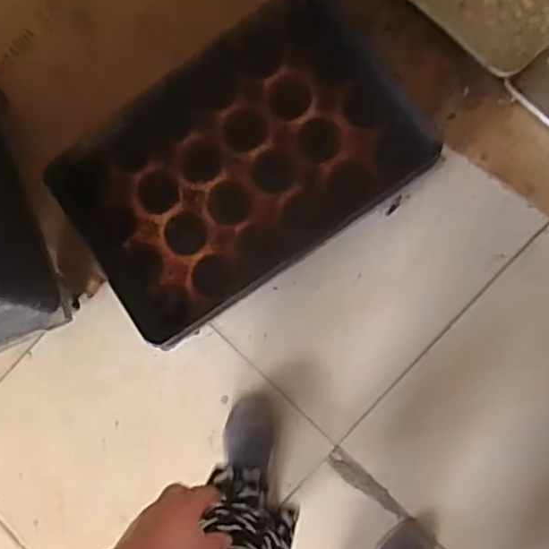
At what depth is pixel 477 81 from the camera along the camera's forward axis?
125.9cm

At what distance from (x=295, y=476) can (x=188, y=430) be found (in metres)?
0.233

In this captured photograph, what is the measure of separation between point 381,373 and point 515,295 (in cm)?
29.8

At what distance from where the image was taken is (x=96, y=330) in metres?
1.296

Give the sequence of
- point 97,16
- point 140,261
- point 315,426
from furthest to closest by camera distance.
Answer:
point 97,16, point 315,426, point 140,261

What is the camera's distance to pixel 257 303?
125.7cm

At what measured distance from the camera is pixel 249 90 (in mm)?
1128

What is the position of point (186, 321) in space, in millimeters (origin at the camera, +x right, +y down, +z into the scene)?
(-154, 84, 1088)

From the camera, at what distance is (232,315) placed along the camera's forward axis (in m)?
1.260

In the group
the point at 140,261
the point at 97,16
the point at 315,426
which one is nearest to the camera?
the point at 140,261

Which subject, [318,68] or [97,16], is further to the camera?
[97,16]

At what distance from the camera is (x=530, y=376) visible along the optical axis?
1209mm

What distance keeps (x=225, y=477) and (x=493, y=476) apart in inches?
20.56

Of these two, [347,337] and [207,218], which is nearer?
[207,218]

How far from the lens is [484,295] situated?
1238mm

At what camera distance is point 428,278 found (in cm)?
125.7

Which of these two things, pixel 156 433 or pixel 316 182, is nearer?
pixel 316 182

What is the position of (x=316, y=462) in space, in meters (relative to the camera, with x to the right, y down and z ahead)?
(0.083, 0.369, 1.196)

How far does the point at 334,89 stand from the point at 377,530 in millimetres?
815

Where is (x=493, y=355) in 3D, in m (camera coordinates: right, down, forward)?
(0.430, 0.161, 1.225)

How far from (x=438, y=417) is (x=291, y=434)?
29.2 cm

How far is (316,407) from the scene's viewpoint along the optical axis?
1.221m

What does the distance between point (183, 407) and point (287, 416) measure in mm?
213
